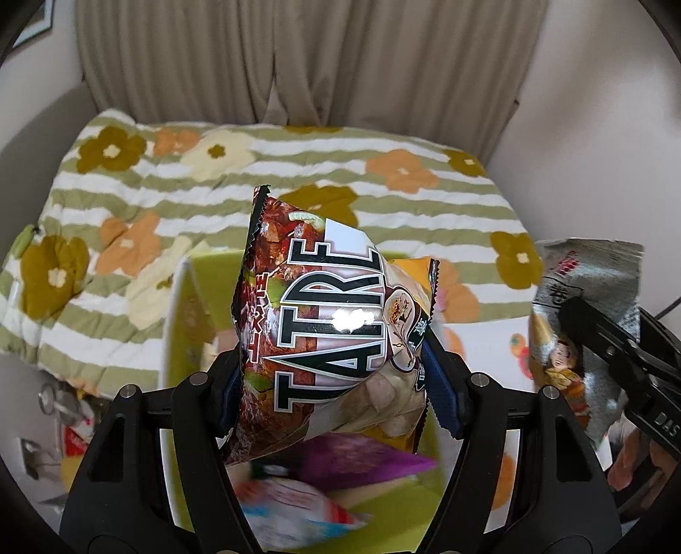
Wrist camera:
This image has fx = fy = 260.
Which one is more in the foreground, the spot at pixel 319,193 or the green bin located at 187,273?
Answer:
The green bin located at 187,273.
